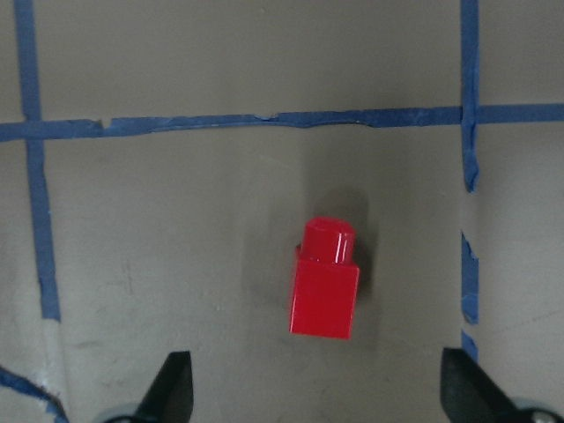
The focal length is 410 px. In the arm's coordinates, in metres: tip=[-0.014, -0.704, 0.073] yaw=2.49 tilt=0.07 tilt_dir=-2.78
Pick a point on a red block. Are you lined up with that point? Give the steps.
Red block: at (326, 281)
Where the gripper would land: (304, 324)
Error right in the image ≈ 0.011 m
Error up in the image ≈ 0.021 m
Image right, in the arm's axes = (cos(yaw), sin(yaw)) = (cos(2.49), sin(2.49)) = (-0.795, 0.606)
Image up, in the arm's axes = (-sin(yaw), cos(yaw)) = (-0.606, -0.795)
Move = error right × image right + error up × image up = 0.011 × (-0.795, 0.606) + 0.021 × (-0.606, -0.795) = (-0.021, -0.010) m
Goal = tip + move = (-0.014, -0.704) + (-0.021, -0.010) = (-0.035, -0.714) m
Distance to move = √((-0.021)² + (-0.010)²) = 0.023 m
Lined up (within 0.02 m)? 0.023 ≥ 0.02, so no
